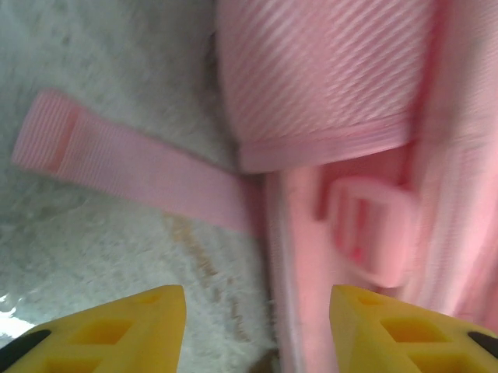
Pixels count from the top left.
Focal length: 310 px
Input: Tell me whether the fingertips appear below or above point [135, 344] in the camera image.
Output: above
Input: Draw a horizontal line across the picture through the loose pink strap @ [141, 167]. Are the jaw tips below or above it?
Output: below
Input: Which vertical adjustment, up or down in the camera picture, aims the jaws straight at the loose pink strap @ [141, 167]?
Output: up
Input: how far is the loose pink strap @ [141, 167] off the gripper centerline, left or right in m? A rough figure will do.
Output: left by 0.05
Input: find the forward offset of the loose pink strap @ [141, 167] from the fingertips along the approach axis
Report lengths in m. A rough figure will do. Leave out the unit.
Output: 0.05
